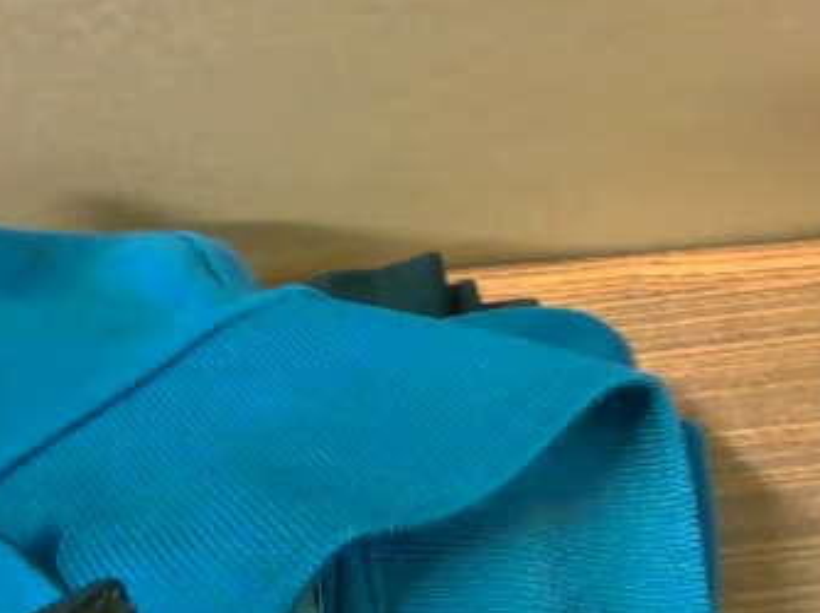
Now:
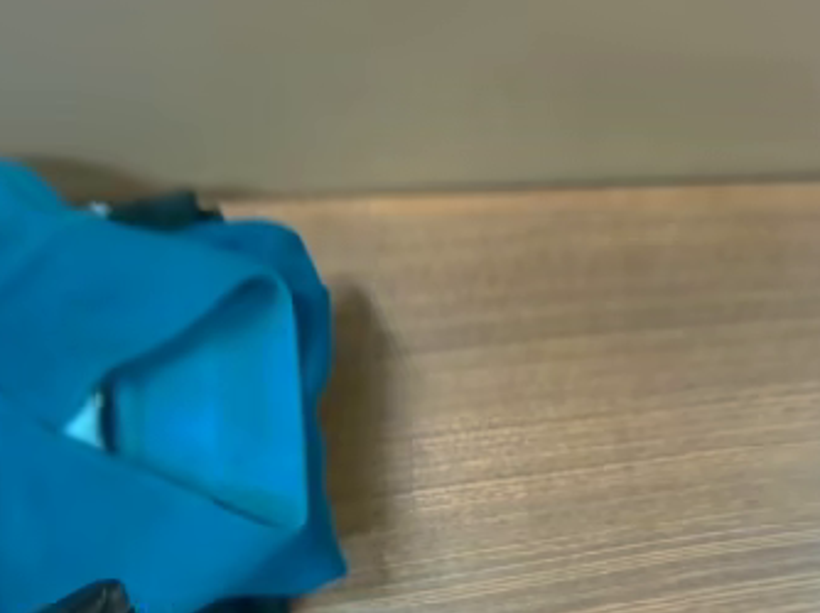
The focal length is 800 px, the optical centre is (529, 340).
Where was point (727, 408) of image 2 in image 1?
out of view
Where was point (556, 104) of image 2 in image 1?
out of view
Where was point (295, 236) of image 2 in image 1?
[603, 324]
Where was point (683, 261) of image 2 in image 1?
out of view
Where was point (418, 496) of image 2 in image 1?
out of view
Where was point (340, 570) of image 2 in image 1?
out of view
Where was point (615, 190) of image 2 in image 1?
out of view
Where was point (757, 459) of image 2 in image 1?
out of view
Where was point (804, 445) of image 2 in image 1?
out of view
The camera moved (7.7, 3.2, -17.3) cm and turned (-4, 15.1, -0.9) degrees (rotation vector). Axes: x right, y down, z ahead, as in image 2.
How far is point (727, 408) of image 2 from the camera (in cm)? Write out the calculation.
Match in image 1: out of view, so can't triangulate
Depth by eye ~ 41.7 cm
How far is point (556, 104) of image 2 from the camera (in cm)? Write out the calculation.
Match in image 1: out of view, so can't triangulate
Depth by eye ~ 40.8 cm
